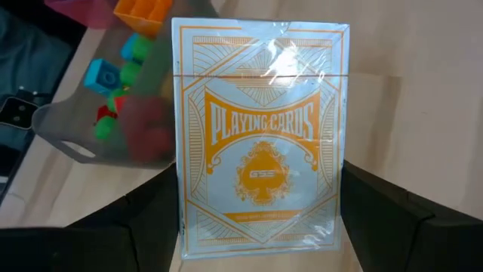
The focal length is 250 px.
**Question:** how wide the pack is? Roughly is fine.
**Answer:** around 6 cm

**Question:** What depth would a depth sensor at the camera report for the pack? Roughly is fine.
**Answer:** around 10 cm

